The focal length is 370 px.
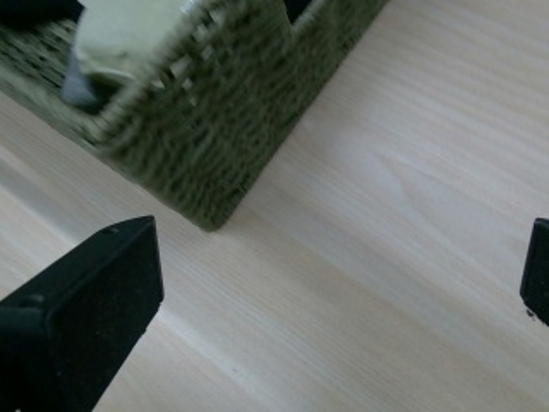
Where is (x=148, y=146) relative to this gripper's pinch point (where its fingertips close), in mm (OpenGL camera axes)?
(-62, 27, -21)

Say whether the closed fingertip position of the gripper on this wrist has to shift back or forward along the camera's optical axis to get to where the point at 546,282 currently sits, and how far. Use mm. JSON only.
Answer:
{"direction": "back", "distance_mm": 32}

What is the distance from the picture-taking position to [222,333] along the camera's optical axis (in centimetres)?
20.5

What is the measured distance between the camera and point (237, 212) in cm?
22.2

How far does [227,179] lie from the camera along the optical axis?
0.195m

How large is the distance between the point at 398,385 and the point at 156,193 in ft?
0.482

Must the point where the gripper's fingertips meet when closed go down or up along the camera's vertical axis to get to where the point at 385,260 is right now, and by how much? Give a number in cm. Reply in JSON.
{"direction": "down", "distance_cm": 2.3}

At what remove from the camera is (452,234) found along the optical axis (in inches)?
7.68

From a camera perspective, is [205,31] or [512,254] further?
[512,254]

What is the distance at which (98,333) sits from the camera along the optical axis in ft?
0.226

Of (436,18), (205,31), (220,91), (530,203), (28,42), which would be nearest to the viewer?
(205,31)

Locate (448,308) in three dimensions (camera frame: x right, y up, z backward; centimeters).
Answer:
(9.1, -5.3, -18.6)

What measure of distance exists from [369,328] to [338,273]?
32 millimetres

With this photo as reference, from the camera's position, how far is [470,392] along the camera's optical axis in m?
0.174

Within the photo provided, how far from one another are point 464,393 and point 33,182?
280mm

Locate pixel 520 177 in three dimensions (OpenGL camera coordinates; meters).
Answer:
(0.138, 0.016, -0.196)

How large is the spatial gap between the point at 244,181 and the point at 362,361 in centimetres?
11.5

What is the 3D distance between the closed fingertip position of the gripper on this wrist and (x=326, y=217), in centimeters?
10.0

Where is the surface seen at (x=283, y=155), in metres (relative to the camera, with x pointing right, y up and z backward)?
(0.006, 0.031, -0.226)

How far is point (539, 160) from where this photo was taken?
0.645ft

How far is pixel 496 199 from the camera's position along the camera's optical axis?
195 millimetres

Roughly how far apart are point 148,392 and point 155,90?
0.162 metres

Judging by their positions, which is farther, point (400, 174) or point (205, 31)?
point (400, 174)

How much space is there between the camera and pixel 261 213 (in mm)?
218

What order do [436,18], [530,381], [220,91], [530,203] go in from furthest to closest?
[436,18]
[530,203]
[530,381]
[220,91]

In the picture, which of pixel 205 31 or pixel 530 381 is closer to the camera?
pixel 205 31

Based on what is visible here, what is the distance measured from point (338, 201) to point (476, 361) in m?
0.108
